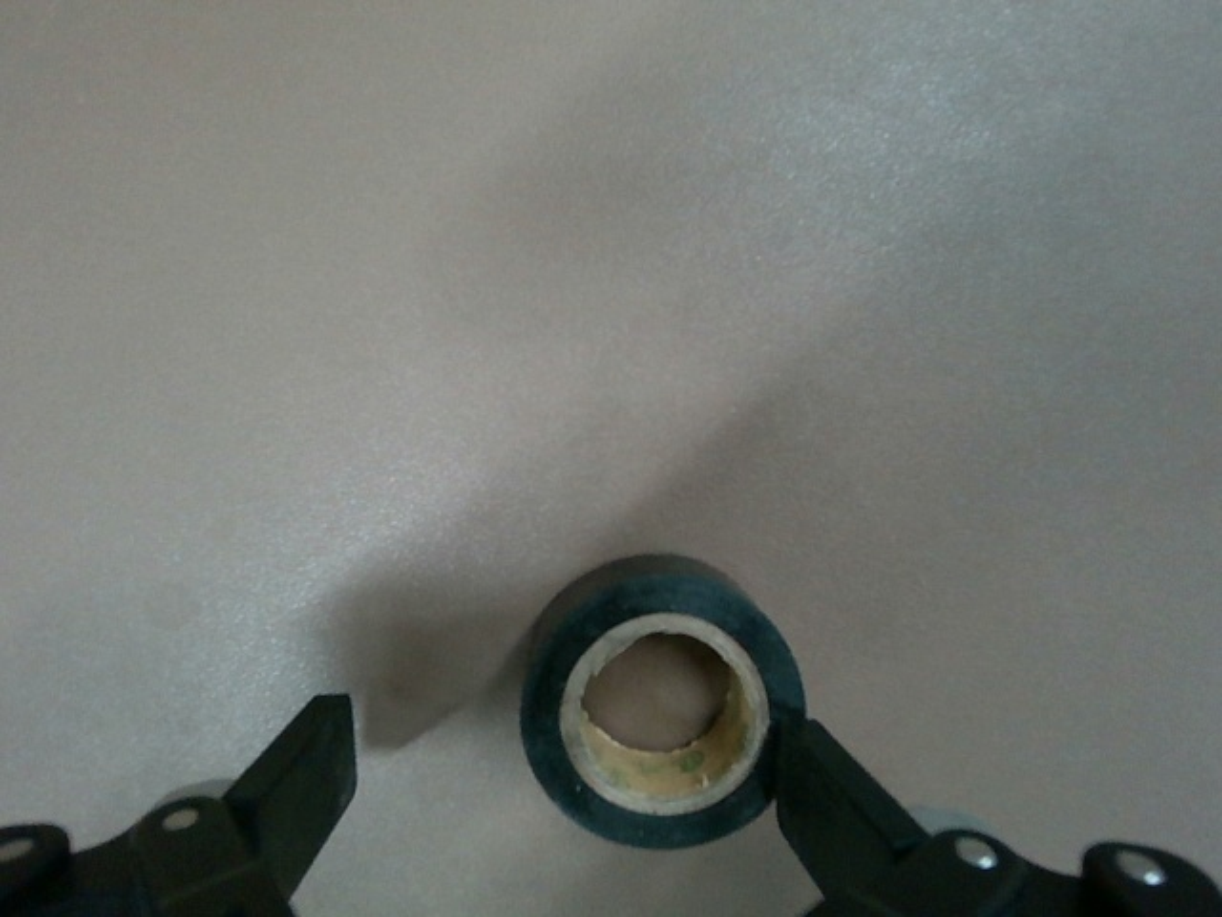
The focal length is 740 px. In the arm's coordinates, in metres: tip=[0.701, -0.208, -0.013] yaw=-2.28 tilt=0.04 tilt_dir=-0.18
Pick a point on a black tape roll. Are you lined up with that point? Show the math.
Black tape roll: pixel (680, 797)
Spot straight below the gripper: (570, 746)
Offset right in the picture ≈ 0.022 m
Offset up in the picture ≈ 0.003 m
Picture right, in the arm's axes = (cos(yaw), sin(yaw)) = (cos(-2.28), sin(-2.28)) = (-0.651, -0.759)
Picture up, in the arm's axes = (-sin(yaw), cos(yaw)) = (0.759, -0.651)
Move = offset right × picture right + offset up × picture up = 0.022 × (-0.651, -0.759) + 0.003 × (0.759, -0.651) = (-0.012, -0.019) m
Target = tip + move = (0.701, -0.208) + (-0.012, -0.019) = (0.689, -0.227) m
Length of the move = √((-0.012)² + (-0.019)²) = 0.022 m
Lined up (within 0.02 m)? 0.022 ≥ 0.02, so no
